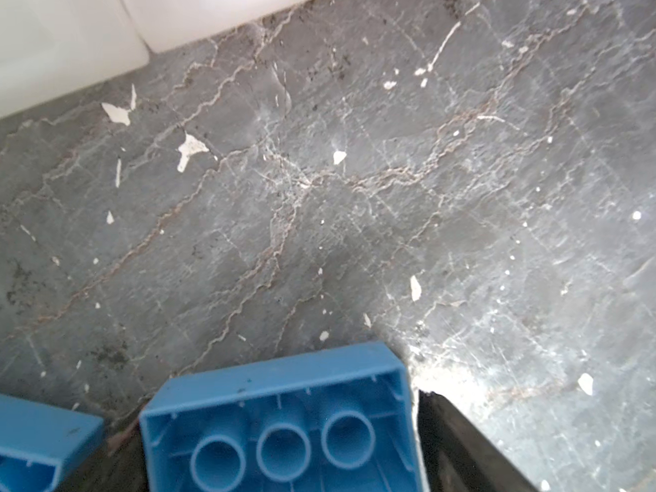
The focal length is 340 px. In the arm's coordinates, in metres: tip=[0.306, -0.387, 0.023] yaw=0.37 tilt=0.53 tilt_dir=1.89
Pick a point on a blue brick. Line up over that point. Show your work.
Blue brick: at (283, 465)
Where the gripper would land: (292, 424)
Offset right in the image ≈ -0.003 m
Offset up in the image ≈ -0.002 m
Image right, in the arm's axes = (cos(yaw), sin(yaw)) = (cos(0.37), sin(0.37)) = (0.932, 0.362)
Image up, in the arm's axes = (-sin(yaw), cos(yaw)) = (-0.362, 0.932)
Move = offset right × image right + offset up × image up = -0.003 × (0.932, 0.362) + (-0.002) × (-0.362, 0.932) = (-0.002, -0.003) m
Goal = tip + move = (0.306, -0.387) + (-0.002, -0.003) = (0.304, -0.390) m
Distance to move = √((-0.002)² + (-0.003)²) = 0.004 m
Lined up already (within 0.02 m)? 0.004 < 0.02, so yes
